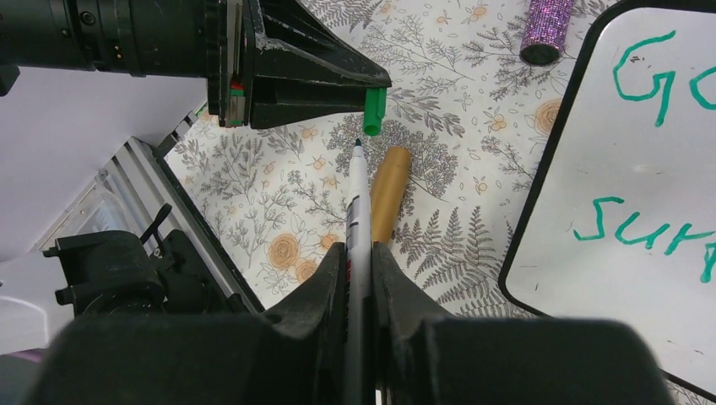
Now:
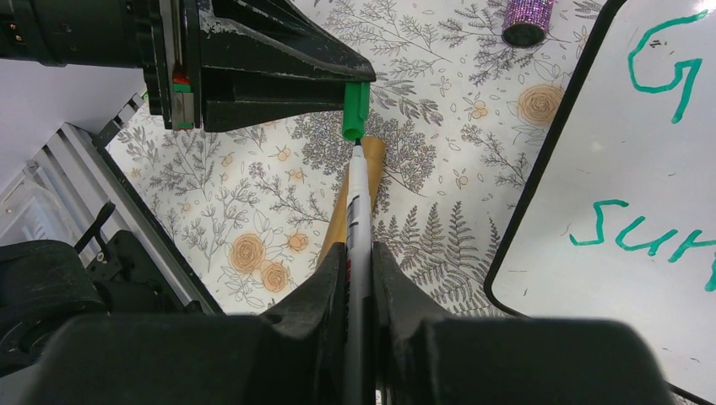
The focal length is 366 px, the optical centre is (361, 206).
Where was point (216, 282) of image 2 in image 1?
[255, 277]
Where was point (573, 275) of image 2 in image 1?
[579, 269]
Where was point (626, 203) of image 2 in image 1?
[622, 200]
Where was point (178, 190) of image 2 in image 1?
[225, 195]
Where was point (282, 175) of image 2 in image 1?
[317, 181]
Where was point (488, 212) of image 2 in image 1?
[505, 216]
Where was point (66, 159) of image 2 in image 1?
[131, 168]
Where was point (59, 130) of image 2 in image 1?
[126, 143]
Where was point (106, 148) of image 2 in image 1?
[165, 158]
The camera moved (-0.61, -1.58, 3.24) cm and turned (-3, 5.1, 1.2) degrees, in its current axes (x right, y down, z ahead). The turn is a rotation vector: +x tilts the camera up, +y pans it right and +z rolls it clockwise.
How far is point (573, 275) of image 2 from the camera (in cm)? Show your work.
In image 1: (579, 269)
Lens distortion: small
Without the rotation = (579, 269) rotated by (3, -5.1, -1.2) degrees = (537, 243)
Shift in x = 537 - 573 = -36 px
Pixels from centre = 537 - 361 = 176 px
Depth = (focal length * move right - pixels from centre * move ahead) / shift = (366 * (-0.61) - 176 * 3.24) / (-36) = (-223.26 - 570.24) / (-36) = -793.5 / (-36) = 22.0 cm
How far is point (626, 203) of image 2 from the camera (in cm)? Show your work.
In image 1: (622, 200)
Lens distortion: small
Without the rotation = (622, 200) rotated by (3, -5.1, -1.2) degrees = (576, 177)
Shift in x = 576 - 626 = -50 px
Pixels from centre = 576 - 361 = 215 px
Depth = (focal length * move right - pixels from centre * move ahead) / shift = (366 * (-0.61) - 215 * 3.24) / (-50) = (-223.26 - 696.6) / (-50) = -919.86 / (-50) = 18.4 cm
